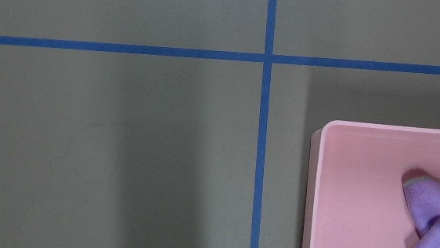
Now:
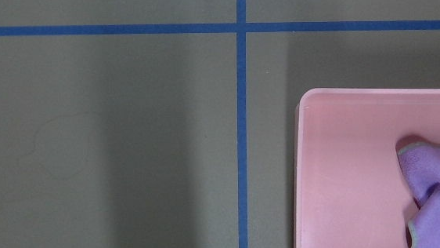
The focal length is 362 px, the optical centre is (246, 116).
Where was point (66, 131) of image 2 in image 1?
[98, 139]
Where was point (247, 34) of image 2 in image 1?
[273, 64]
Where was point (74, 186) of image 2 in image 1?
[101, 191]
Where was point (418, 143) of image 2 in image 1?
[422, 177]
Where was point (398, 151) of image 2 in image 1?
[404, 183]
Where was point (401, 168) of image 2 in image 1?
[405, 199]
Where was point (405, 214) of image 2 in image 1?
[407, 242]
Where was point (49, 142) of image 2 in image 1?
[82, 148]
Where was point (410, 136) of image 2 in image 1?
[415, 171]
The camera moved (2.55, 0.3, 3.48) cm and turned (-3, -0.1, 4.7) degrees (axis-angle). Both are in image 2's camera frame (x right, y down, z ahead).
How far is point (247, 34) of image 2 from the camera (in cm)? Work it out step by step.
Same point in image 1: (273, 64)
Lens distortion: small
Corrected for the turn = (273, 64) rotated by (3, 0.1, -4.7) degrees = (269, 42)
Shift in x = 269 - 247 = 22 px
Pixels from centre = 269 - 246 = 23 px
Depth = (focal length × move right - pixels from centre × move ahead) / shift = (362 × 2.55 - 23 × 3.48) / 22 = (923.1 - 80.04) / 22 = 843.06 / 22 = 38.3 cm
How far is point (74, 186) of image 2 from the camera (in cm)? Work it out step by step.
Same point in image 1: (101, 191)
Lens distortion: small
Corrected for the turn = (101, 191) rotated by (3, 0.1, -4.7) degrees = (109, 183)
Shift in x = 109 - 74 = 35 px
Pixels from centre = 109 - 246 = -137 px
Depth = (focal length × move right - pixels from centre × move ahead) / shift = (362 × 2.55 - (-137) × 3.48) / 35 = (923.1 - (-476.76)) / 35 = 1399.86 / 35 = 40.0 cm
